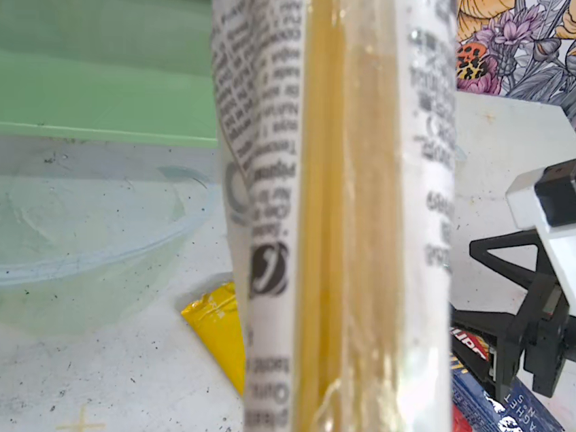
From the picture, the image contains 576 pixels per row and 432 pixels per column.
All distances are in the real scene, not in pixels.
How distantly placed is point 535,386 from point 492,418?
143 millimetres

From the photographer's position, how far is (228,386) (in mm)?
414

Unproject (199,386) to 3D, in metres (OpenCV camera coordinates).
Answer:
(-0.074, 0.139, 0.409)

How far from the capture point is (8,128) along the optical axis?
14.05 inches

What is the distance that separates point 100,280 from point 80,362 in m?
0.07

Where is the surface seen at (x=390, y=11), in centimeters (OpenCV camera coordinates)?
(1.8, -3.3, 7.8)

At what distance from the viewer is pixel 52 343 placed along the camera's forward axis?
1.326ft

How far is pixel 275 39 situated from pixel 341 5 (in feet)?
0.04

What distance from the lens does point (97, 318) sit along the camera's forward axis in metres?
0.42

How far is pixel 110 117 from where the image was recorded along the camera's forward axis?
380mm

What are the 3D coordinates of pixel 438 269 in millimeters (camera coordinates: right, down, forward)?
(22, 7, 63)

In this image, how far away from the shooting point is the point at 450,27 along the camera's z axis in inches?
3.30

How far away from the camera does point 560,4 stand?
26.72 inches

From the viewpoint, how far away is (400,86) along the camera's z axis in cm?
7.4

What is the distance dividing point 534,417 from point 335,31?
474mm

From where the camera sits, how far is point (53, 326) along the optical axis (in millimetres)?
411
